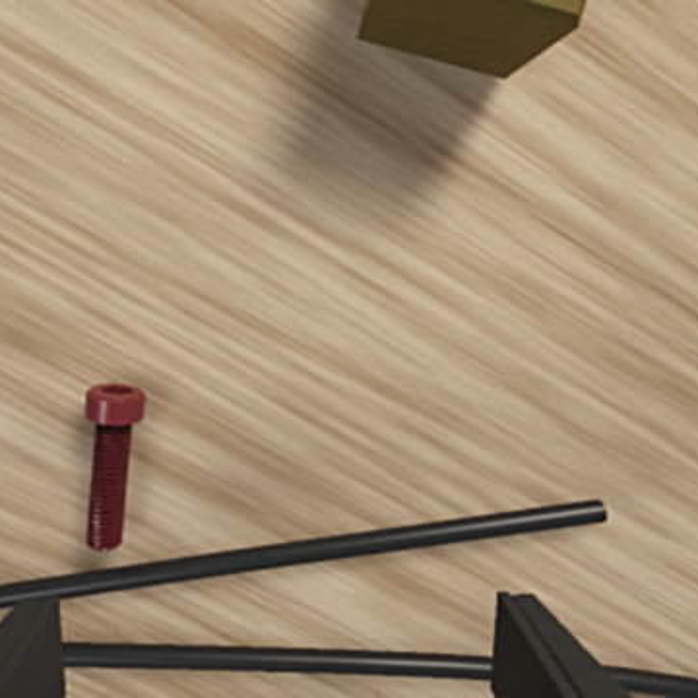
Question: Tell me the up/down offset of the bolt at x=111, y=460 relative to the end effector's line of sight in the wrist image. Give it in mm. Format: JSON Count up as positive.
Answer: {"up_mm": 18}

Question: The bolt at x=111, y=460 on the left side of the tool? Format: JSON
Answer: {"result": true}

Question: What is the projected distance from the fingertips to the bolt at x=111, y=460 along the approach direction, in mm? Format: JSON
Answer: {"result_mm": 34}

Question: relative position of pixel x=225, y=94 wrt fingertips in gripper coords
Give it in mm. Format: JSON Positive means right and up and forward.
Answer: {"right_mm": -11, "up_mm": 93, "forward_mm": 42}

Question: Horizontal and vertical move so the jaws point at pixel x=421, y=406, in mm? Format: JSON Use signs: + is right and up.
Answer: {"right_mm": 32, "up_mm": 27}

Question: Still short of pixel x=421, y=406 after the jaws advance 20 mm straight ahead? Format: JSON
Answer: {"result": true}

